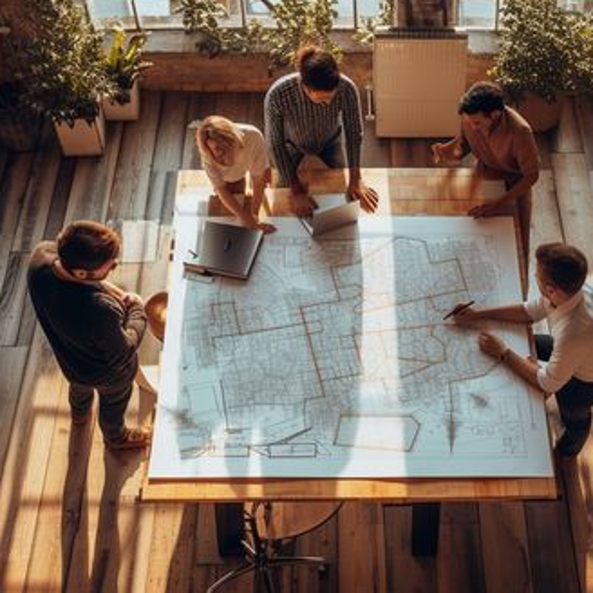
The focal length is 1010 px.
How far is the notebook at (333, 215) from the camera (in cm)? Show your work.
Edges: (301, 222), (357, 203)
Real size ≈ 26.4 cm
Size in pixels = √((357 − 301)² + (222 − 203)²) = 59 px
Distance from the camera = focal length × real size ÷ size in pixels = 1010 × 26.4 ÷ 59 = 451.9 cm
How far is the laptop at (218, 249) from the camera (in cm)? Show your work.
Edges: (187, 241), (256, 258)
Real size ≈ 31.2 cm
Size in pixels = √((256 − 187)² + (258 − 241)²) = 71 px
Distance from the camera = focal length × real size ÷ size in pixels = 1010 × 31.2 ÷ 71 = 443.8 cm
